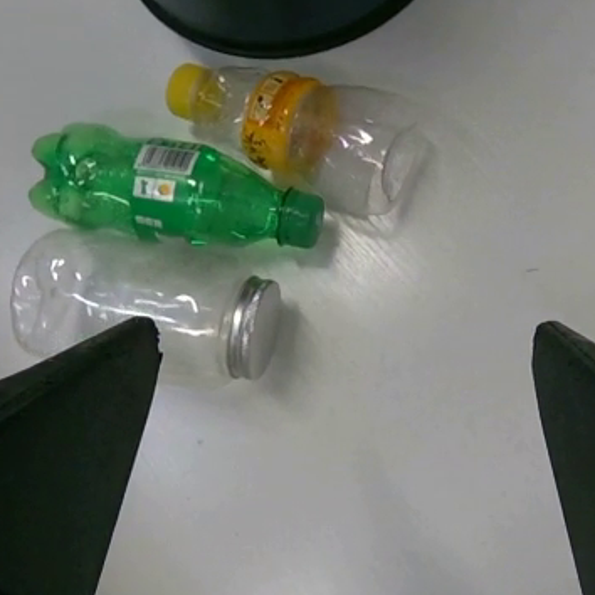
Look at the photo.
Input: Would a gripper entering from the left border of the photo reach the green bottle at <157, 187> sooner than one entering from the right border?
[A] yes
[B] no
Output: A
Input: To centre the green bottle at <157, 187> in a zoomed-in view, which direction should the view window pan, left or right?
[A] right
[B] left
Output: B
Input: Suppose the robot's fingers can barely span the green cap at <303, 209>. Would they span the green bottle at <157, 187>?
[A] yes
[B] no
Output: B
